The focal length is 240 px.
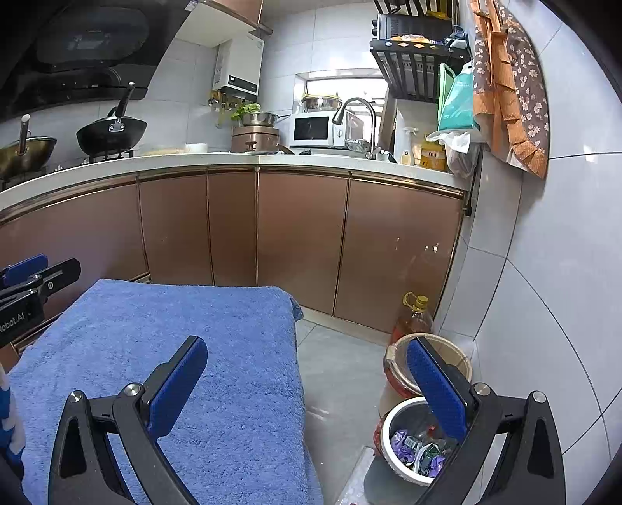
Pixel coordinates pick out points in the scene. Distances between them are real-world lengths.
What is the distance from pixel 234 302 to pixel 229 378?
0.701ft

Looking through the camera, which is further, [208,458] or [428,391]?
[208,458]

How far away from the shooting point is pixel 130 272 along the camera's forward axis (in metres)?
0.624

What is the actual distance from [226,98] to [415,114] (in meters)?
1.215

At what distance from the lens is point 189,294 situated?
20.13 inches

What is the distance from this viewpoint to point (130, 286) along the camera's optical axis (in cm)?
51.4

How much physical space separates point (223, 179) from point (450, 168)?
854 mm

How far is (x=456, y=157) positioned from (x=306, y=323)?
3.333ft

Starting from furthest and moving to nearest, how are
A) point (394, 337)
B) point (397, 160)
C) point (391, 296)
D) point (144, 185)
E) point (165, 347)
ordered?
point (397, 160)
point (391, 296)
point (394, 337)
point (144, 185)
point (165, 347)

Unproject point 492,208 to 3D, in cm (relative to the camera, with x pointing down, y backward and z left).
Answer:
(-18.1, -52.3, -54.1)

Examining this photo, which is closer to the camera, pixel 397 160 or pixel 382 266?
pixel 382 266

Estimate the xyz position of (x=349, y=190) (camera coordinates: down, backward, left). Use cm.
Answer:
(-31.7, -89.8, -16.9)

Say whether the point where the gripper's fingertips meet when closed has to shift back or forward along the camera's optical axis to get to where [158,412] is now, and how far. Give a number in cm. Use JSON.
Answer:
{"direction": "back", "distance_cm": 7.1}

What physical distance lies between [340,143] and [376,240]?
76.4cm

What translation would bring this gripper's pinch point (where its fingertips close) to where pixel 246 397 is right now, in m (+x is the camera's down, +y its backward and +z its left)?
(0.139, -0.160, 0.084)

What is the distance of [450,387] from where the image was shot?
0.069m

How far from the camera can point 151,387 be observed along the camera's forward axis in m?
0.064

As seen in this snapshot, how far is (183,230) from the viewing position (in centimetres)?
78.8

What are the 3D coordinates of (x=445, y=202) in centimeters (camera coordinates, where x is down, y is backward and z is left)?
(-24.7, -73.9, -50.2)

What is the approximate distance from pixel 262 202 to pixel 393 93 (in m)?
1.000

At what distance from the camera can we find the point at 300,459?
212 millimetres

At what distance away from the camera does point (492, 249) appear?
22.08 inches

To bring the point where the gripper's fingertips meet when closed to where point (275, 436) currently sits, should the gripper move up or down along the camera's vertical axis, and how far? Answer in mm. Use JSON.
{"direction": "down", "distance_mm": 165}

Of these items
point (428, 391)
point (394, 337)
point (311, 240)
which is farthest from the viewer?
point (311, 240)

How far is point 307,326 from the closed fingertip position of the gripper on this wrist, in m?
1.101

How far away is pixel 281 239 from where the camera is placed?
1.127m

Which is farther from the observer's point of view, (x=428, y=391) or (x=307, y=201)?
(x=307, y=201)
